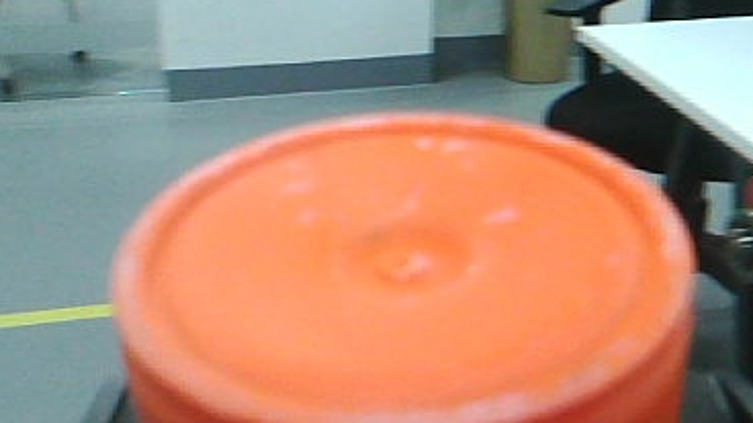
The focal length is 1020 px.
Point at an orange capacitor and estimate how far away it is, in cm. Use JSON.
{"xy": [404, 327], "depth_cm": 7.7}
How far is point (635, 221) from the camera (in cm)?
8.7
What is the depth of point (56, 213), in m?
2.89
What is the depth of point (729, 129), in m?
1.16
